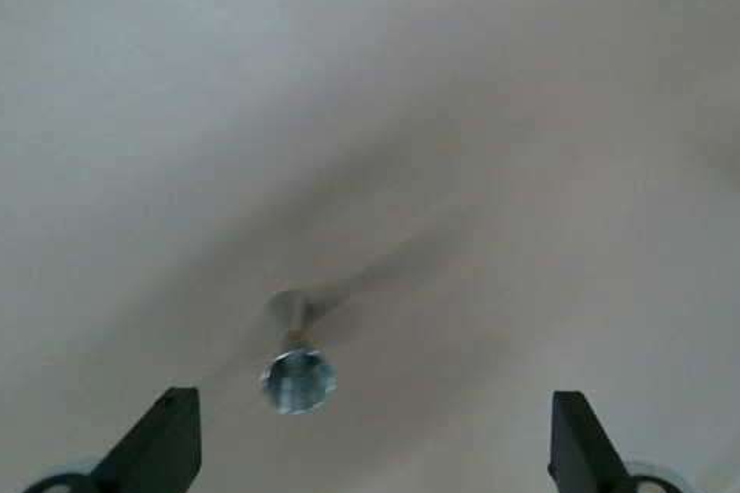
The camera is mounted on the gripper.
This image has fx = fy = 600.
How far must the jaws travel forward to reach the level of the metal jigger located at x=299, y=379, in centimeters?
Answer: 23.8
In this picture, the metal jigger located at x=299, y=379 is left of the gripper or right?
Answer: left
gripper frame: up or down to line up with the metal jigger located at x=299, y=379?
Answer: down
